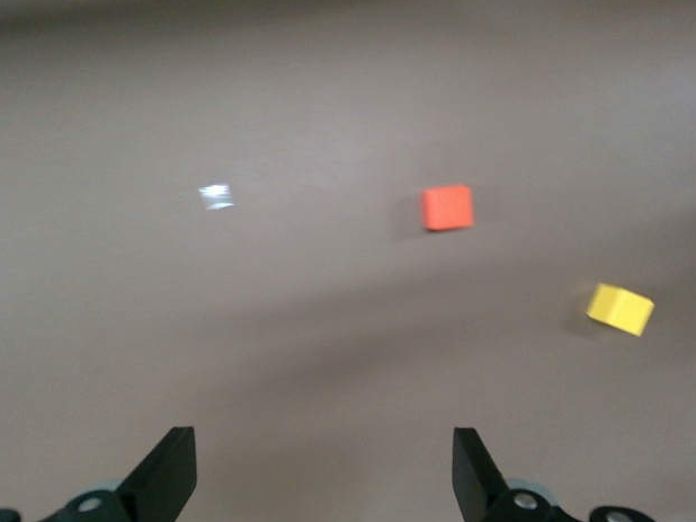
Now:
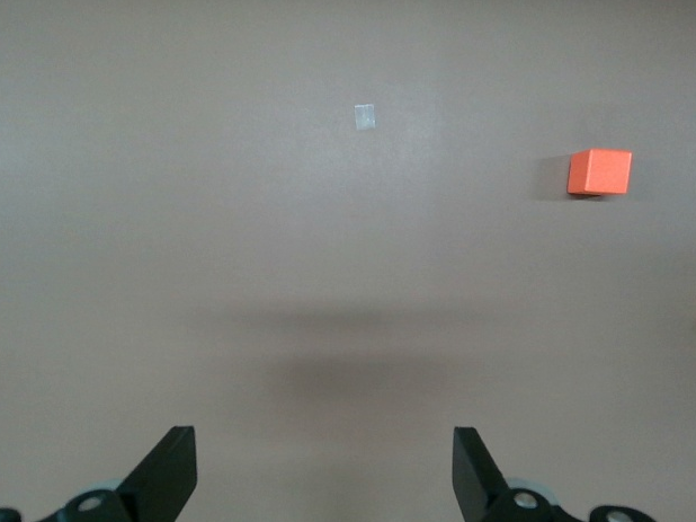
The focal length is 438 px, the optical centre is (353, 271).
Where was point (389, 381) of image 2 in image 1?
[299, 437]
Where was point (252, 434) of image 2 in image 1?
[179, 517]
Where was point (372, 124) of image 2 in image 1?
[227, 201]
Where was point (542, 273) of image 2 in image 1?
[419, 306]
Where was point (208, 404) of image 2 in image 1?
hidden
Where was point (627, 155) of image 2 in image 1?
[465, 189]
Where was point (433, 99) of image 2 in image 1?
[280, 167]
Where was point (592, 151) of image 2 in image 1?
[432, 192]
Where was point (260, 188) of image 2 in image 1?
[132, 282]
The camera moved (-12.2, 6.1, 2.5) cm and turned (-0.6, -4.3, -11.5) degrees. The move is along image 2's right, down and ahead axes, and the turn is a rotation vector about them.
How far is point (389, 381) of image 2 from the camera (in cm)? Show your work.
Match in image 1: (299, 437)
Lens distortion: small
With the camera's turn undone = (299, 437) rotated by (0.6, 4.3, 11.5) degrees = (301, 420)
Parallax in x = 301 − 389 = -88 px
Pixels from centre = 301 − 353 = -52 px
Depth = (focal length × move right − pixels from centre × move ahead) / parallax = (438 × (-12.2) − (-52) × 2.5) / (-88) = (-5343.6 − (-130)) / (-88) = -5213.6 / (-88) = 59.2 cm
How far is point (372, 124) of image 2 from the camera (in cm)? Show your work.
Match in image 1: (227, 201)
Lens distortion: small
With the camera's turn undone = (227, 201) rotated by (0.6, 4.3, 11.5) degrees = (278, 177)
Parallax in x = 278 − 372 = -94 px
Pixels from centre = 278 − 353 = -75 px
Depth = (focal length × move right − pixels from centre × move ahead) / parallax = (438 × (-12.2) − (-75) × 2.5) / (-94) = (-5343.6 − (-187.5)) / (-94) = -5156.1 / (-94) = 54.9 cm
